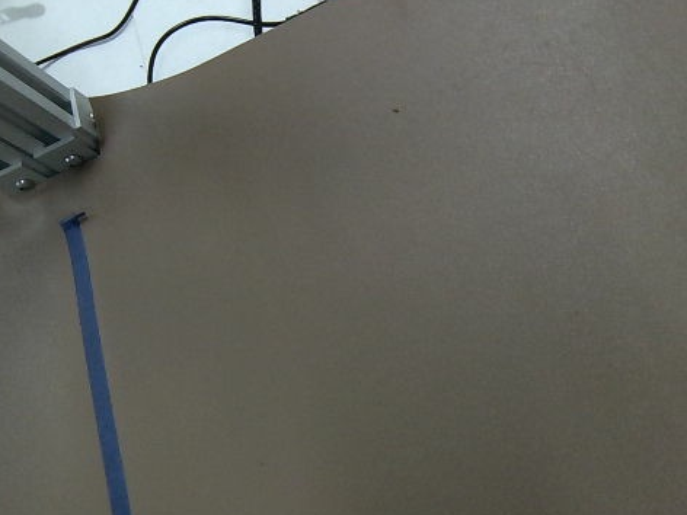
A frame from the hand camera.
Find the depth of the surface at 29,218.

37.6 cm.

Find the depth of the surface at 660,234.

27.7 cm.

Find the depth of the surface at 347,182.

32.5 cm.

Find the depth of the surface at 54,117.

33.3 cm.

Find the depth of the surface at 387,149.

32.4 cm.

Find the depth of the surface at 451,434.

27.9 cm.

